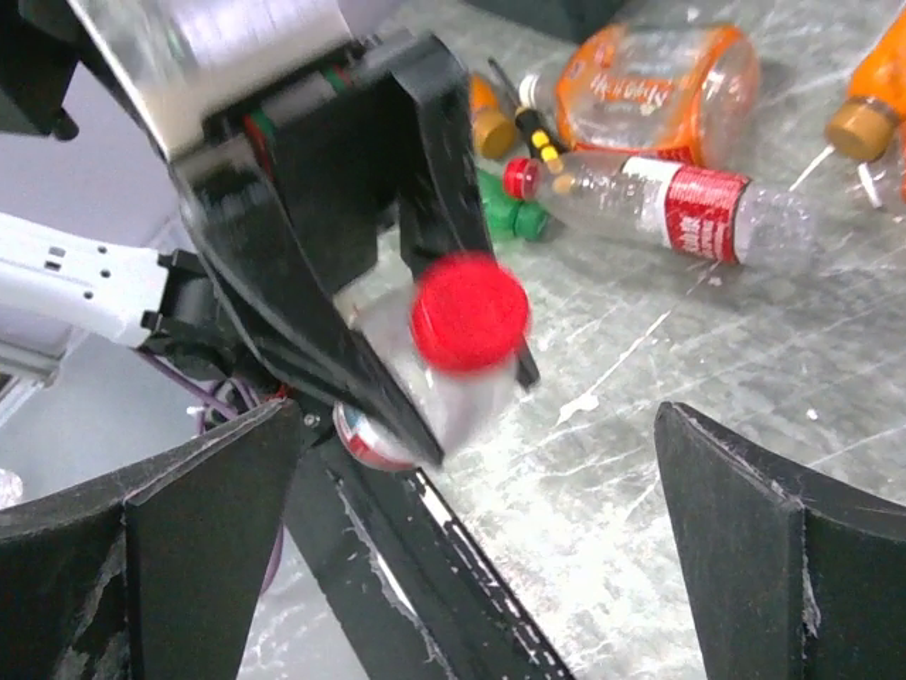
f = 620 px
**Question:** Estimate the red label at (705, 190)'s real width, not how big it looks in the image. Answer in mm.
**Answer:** 44 mm.

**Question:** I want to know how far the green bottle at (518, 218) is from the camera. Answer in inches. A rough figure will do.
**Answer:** 19 in.

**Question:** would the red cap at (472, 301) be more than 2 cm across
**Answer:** Yes.

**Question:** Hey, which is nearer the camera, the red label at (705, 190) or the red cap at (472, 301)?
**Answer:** The red cap.

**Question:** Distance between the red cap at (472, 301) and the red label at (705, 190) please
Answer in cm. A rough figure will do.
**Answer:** 27 cm.

